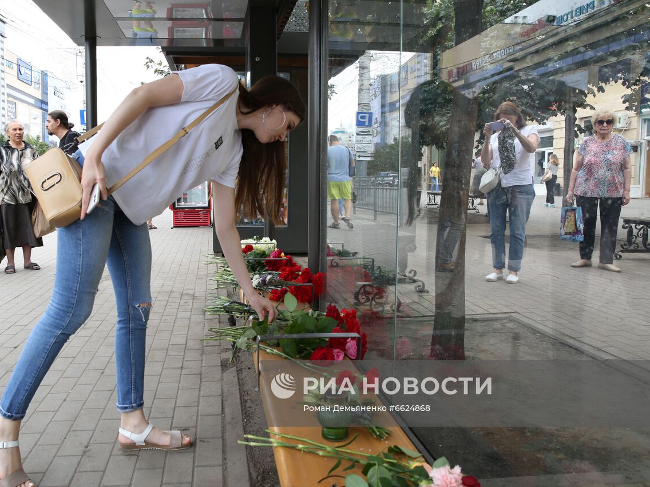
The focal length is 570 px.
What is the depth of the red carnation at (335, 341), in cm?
266.8
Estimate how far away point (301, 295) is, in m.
3.681
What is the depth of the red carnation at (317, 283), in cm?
375.3
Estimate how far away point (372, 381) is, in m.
2.295
